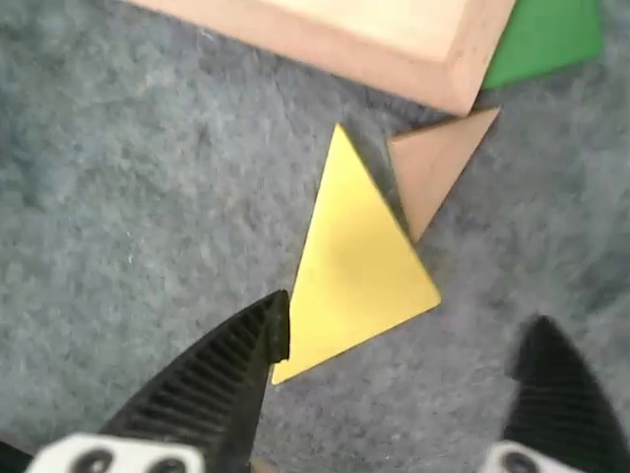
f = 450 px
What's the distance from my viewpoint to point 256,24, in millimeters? Around 123 mm.
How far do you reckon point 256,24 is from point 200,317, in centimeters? About 10.4 cm, straight-line.
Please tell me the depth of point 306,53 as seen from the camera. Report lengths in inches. Its depth is about 4.8 in.
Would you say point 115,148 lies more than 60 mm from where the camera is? yes
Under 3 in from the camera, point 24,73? no
